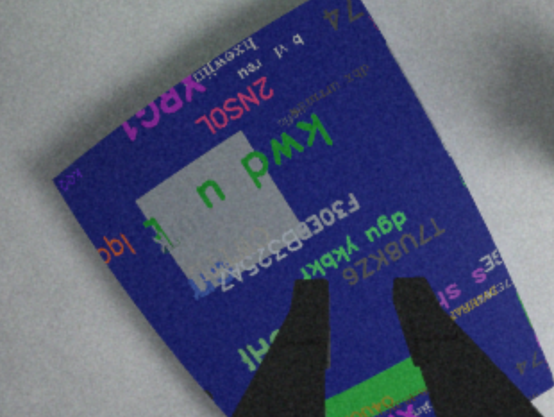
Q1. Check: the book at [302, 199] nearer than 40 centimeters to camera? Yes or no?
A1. Yes

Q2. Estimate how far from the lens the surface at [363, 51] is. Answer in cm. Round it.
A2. About 17 centimeters

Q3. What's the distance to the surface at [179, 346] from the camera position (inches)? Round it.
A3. About 8 inches

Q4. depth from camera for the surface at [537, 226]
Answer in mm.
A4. About 189 millimeters

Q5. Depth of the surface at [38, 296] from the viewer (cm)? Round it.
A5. About 22 centimeters

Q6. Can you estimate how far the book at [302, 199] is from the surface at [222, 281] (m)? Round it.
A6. About 0.05 meters

